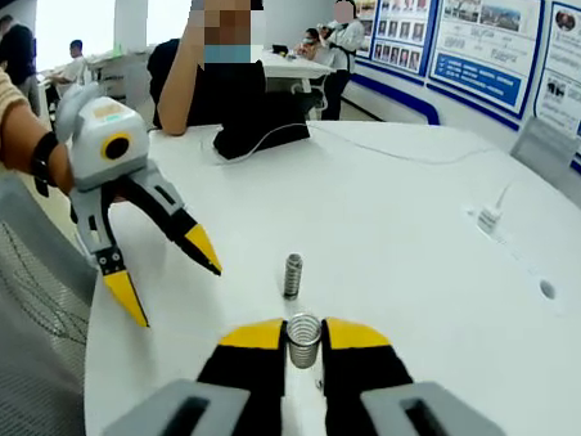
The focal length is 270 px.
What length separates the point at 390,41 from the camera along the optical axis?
8.715ft

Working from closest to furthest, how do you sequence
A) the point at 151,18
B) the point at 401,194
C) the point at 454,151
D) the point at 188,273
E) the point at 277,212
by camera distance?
the point at 188,273 < the point at 277,212 < the point at 401,194 < the point at 454,151 < the point at 151,18

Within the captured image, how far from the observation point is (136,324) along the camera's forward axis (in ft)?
0.734

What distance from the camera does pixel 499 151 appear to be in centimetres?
76.8

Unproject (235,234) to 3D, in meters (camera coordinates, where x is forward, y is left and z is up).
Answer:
(0.344, 0.070, -0.022)

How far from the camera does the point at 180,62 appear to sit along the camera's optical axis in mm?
511

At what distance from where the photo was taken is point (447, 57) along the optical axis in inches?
76.58

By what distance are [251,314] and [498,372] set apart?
0.273m

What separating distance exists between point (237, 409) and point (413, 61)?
3.254m

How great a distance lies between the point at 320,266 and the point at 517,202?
533mm

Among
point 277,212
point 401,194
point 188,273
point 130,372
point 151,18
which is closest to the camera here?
point 130,372

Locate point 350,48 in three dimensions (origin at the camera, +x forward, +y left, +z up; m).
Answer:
(2.013, -0.518, 1.493)

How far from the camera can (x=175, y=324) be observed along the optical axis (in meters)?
0.233

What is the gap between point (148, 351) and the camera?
20.4 cm

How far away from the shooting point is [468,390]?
7.12 inches

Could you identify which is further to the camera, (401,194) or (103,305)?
(401,194)

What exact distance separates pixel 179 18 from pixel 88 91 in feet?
14.613

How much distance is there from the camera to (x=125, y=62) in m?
3.162

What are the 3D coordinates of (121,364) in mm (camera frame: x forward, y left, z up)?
(186, 155, -138)

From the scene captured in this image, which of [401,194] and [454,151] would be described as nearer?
[401,194]

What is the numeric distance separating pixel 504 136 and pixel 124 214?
2.438 m

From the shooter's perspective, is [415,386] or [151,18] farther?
[151,18]

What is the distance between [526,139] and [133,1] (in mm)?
5195
